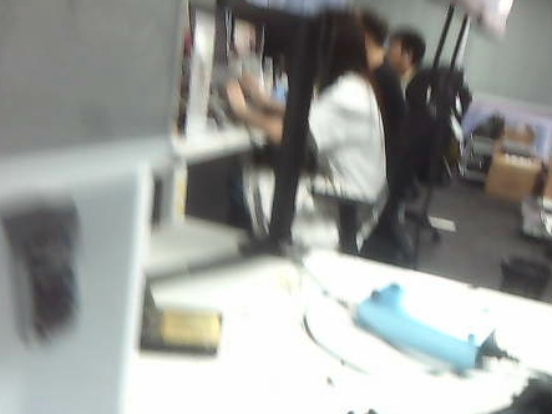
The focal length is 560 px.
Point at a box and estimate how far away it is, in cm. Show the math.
Position in the image: (515, 173)
Opposite edges: (488, 171), (536, 183)
Size in the image = √((536 − 488)² + (183 − 171)²) = 49 px
Actual size ≈ 38.1 cm
Depth = focal length × actual size / size in the image = 560 × 38.1 / 49 = 435.4 cm
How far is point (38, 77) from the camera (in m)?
0.236
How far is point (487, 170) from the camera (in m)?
4.442
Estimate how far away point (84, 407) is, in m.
0.358
